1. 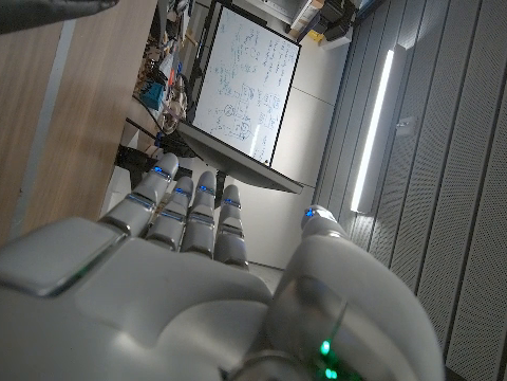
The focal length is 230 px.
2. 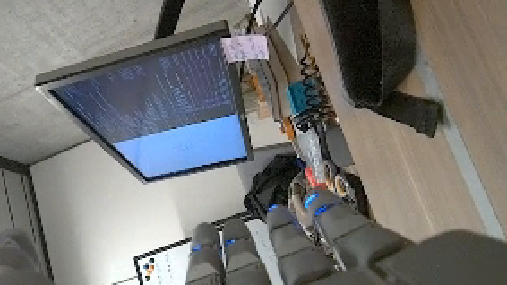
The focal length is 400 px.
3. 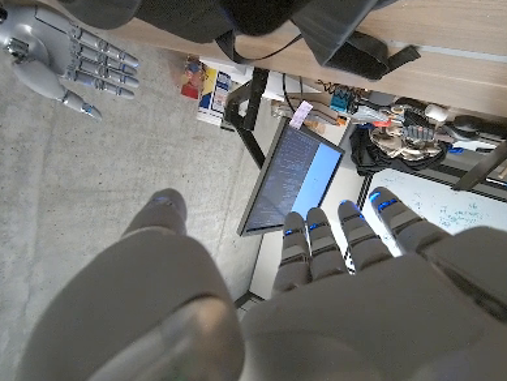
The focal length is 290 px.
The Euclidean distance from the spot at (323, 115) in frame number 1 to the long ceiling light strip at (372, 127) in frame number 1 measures 85cm.
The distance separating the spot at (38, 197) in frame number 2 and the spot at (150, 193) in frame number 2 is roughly 79cm.
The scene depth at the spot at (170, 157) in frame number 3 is 144cm.
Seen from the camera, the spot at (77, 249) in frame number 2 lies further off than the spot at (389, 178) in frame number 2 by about 185cm.
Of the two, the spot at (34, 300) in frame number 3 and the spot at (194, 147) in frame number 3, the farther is the spot at (194, 147) in frame number 3.
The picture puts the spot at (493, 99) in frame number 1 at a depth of 130cm.
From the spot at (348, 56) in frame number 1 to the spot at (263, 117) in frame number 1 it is 135cm.
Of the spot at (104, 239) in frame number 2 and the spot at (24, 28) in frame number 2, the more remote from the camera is the spot at (104, 239) in frame number 2.
